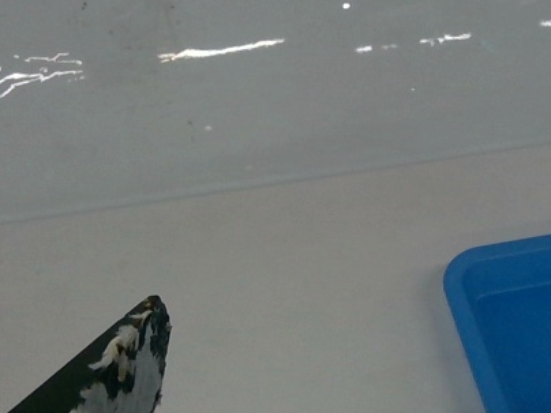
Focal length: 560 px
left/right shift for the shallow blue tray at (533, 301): Right by 0.13 meters.
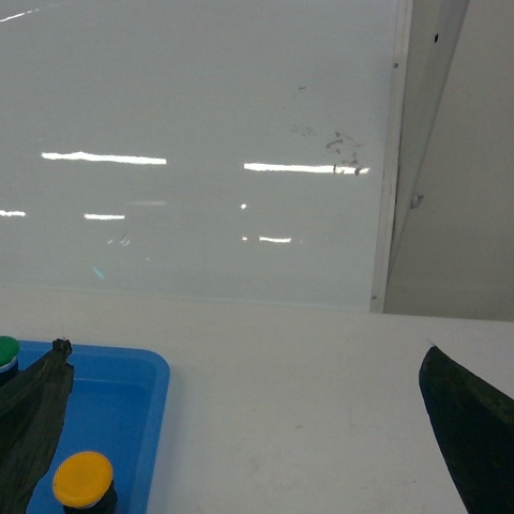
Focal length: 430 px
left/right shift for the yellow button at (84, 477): Left by 0.09 meters.
